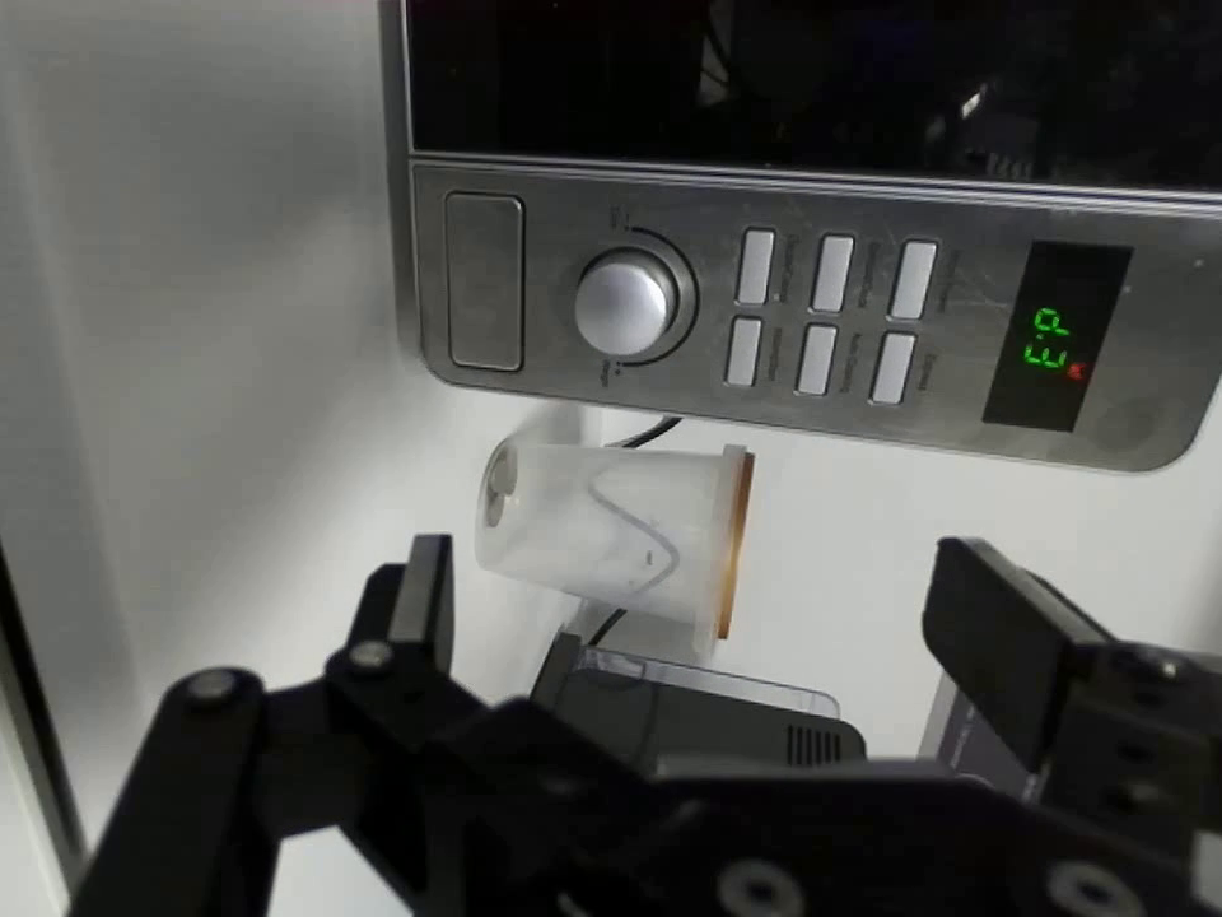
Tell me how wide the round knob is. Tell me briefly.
Around 0.031 m, I'd say.
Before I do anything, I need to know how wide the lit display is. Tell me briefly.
About 0.024 m across.
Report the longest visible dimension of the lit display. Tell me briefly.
Roughly 0.051 m.
